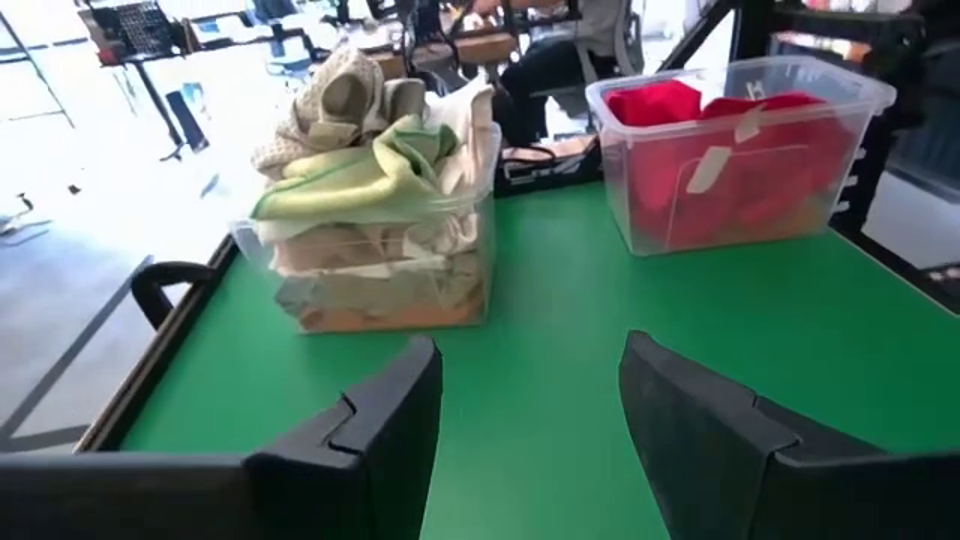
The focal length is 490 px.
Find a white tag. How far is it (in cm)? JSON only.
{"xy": [711, 165], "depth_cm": 57.3}
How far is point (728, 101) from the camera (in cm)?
56.3
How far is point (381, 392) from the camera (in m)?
0.076
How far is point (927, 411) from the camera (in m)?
0.400
